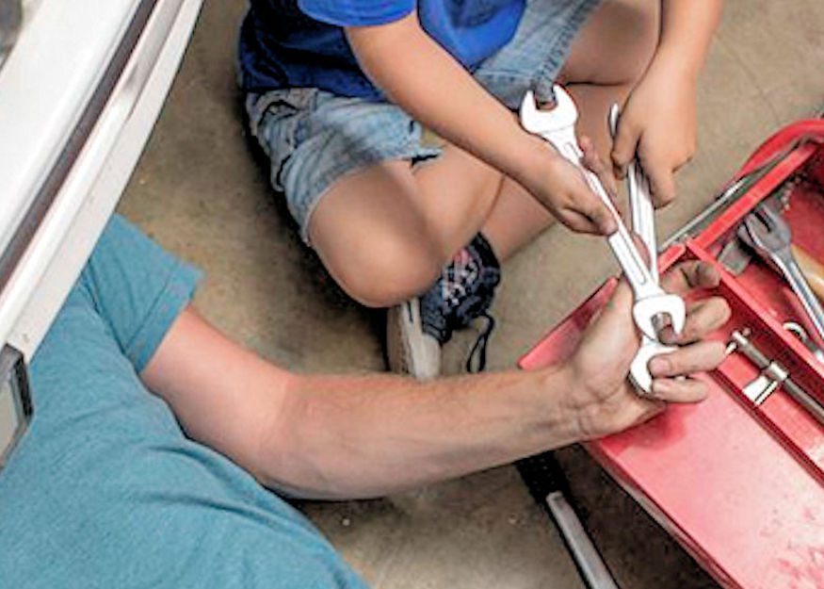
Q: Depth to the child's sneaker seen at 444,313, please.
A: 183 centimeters
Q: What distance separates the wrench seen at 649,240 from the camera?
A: 159 centimeters
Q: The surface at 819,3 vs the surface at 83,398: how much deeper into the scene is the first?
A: 68 centimeters
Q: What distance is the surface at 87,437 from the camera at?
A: 136 centimeters
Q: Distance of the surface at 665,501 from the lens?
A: 159 centimeters
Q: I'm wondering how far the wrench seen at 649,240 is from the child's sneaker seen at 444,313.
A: 29 centimeters
